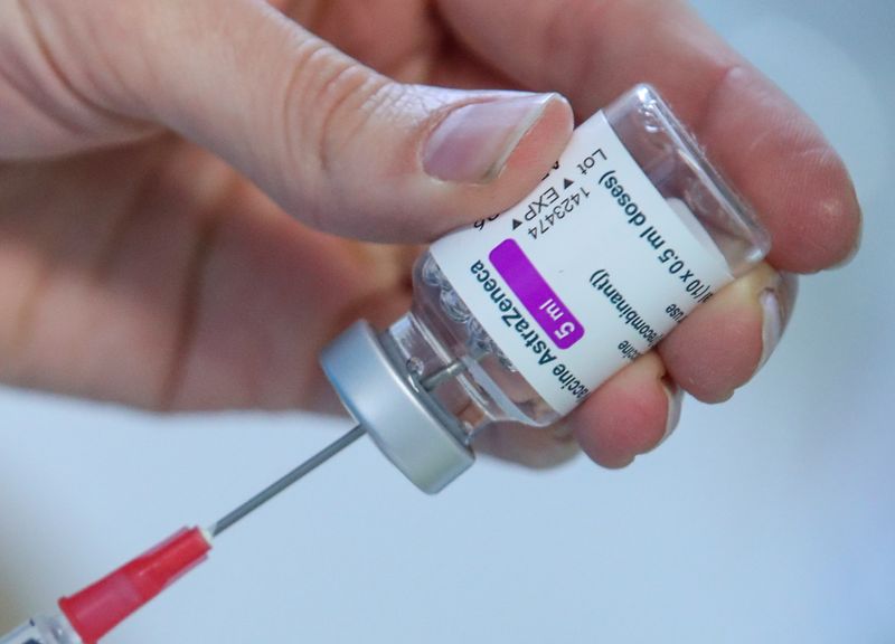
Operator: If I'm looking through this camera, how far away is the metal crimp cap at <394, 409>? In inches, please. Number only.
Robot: 6.4
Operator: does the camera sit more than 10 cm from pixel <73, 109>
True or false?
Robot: true
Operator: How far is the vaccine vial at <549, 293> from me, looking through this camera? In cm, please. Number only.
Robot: 14.9
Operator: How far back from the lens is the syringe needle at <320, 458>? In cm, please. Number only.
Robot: 16.4
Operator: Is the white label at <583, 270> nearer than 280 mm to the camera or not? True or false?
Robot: true
